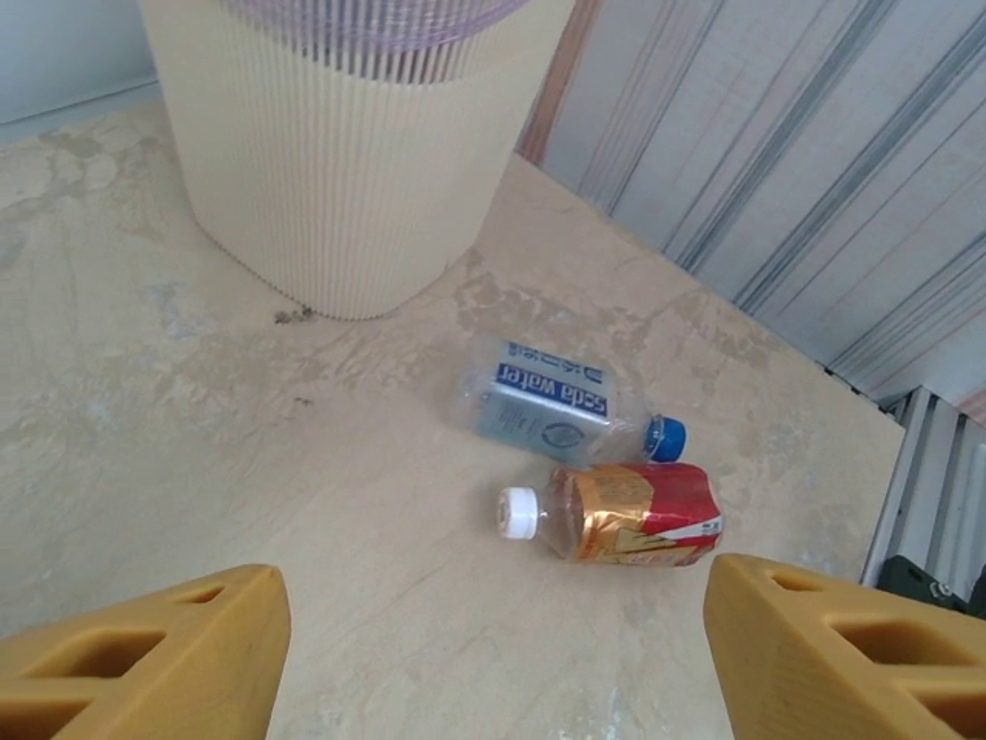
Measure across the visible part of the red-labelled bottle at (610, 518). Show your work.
Real span ≈ 5.8 cm
Opposite edges: (610, 464), (610, 563)
Span in the image = 563 − 464 = 99 px
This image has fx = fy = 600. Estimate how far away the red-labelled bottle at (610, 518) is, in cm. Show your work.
Depth = focal length × real span ÷ span in the image = 600 × 5.8 ÷ 99 = 35.2 cm
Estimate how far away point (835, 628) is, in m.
0.068
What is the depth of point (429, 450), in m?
0.404
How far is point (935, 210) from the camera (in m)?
0.495
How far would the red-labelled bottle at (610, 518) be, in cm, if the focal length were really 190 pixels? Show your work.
Depth = focal length × real span ÷ span in the image = 190 × 5.8 ÷ 99 = 11.1 cm
